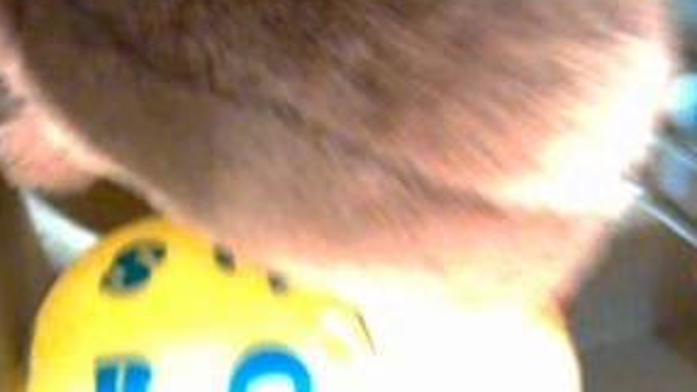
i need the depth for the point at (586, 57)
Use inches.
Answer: 4.2 inches
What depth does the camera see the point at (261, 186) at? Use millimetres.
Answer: 100 millimetres
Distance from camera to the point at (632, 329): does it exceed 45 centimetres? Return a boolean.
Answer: false
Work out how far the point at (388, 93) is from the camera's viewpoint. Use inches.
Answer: 4.0 inches
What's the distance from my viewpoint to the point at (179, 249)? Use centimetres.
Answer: 11.7 centimetres
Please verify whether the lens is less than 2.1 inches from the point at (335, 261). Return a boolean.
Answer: false
